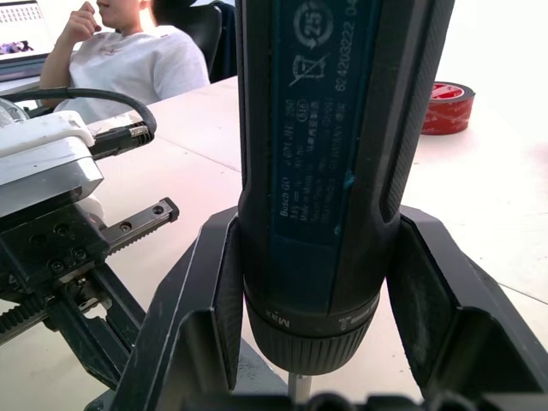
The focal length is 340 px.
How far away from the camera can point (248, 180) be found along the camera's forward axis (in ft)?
0.225

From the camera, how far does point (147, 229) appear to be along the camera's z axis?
0.191 meters

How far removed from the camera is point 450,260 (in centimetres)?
6.3

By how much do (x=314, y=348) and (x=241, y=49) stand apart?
6.9 centimetres

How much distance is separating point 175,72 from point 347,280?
932mm

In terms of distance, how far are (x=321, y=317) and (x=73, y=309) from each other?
0.120 metres

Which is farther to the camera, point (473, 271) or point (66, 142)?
point (66, 142)

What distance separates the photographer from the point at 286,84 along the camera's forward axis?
0.057m

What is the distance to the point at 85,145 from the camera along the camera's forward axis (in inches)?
5.44

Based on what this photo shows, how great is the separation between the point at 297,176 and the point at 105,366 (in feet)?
0.393

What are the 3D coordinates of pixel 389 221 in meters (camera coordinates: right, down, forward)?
(0.024, 0.004, 0.068)

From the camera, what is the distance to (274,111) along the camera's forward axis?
5.9 cm

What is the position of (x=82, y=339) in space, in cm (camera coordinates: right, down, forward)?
(-7.9, 5.6, 13.7)

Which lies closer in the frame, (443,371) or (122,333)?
(443,371)

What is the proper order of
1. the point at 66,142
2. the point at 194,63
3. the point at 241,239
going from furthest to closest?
the point at 194,63
the point at 66,142
the point at 241,239

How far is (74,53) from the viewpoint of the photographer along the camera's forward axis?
918mm

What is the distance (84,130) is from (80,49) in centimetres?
97.9

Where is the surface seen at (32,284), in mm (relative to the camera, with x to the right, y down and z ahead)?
(-100, 34, 139)

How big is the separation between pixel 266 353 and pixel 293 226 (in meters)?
0.046

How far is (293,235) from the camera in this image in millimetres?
68

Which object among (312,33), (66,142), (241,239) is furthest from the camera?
(66,142)

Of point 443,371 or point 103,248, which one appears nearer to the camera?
point 443,371

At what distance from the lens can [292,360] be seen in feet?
0.286
